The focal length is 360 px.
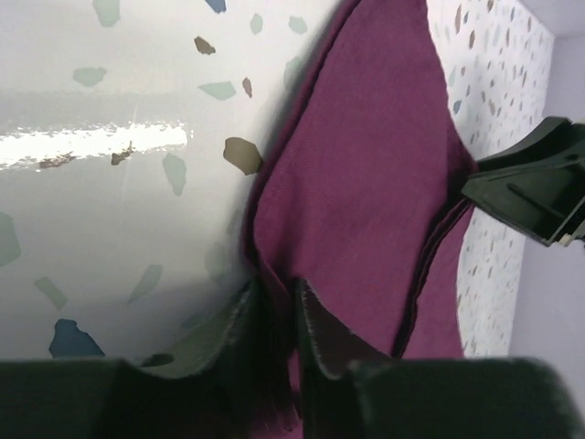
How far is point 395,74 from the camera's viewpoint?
0.20 metres

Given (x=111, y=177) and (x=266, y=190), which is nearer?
(x=111, y=177)

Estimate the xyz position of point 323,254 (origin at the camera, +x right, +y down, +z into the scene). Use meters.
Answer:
(0.012, 0.016, 0.180)

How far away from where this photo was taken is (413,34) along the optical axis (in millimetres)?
209

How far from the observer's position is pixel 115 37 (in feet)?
0.31

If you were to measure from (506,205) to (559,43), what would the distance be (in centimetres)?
58.2

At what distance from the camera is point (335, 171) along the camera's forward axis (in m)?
0.18

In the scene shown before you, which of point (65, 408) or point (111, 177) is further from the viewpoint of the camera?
point (111, 177)

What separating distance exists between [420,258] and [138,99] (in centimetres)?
23.7

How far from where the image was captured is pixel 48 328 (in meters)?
0.10

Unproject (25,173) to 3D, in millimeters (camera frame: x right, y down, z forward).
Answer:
(-67, -12, 86)

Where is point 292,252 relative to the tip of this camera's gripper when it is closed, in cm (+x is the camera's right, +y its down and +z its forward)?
(0.6, -1.1, 1.3)

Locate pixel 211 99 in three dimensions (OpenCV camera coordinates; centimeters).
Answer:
(-3.0, -4.2, 12.2)

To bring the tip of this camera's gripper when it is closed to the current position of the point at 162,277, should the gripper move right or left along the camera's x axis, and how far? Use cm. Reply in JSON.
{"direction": "left", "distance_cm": 3.7}

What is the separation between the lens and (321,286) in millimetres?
184

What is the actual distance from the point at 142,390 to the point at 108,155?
8.1cm

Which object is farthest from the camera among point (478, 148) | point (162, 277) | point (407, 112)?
point (478, 148)

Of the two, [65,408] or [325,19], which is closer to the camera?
[65,408]

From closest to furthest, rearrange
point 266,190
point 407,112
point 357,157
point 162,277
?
1. point 162,277
2. point 266,190
3. point 357,157
4. point 407,112

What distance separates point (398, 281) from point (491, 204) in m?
0.10

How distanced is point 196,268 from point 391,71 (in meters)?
0.15

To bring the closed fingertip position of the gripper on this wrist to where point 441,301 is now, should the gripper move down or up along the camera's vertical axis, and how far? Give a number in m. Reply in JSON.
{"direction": "down", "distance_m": 0.048}

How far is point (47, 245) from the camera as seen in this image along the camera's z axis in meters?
0.09

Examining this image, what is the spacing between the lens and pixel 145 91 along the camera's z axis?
10.4 cm

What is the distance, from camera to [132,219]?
0.353 ft

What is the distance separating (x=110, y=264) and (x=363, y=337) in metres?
0.17

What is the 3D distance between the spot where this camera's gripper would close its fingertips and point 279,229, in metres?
0.02
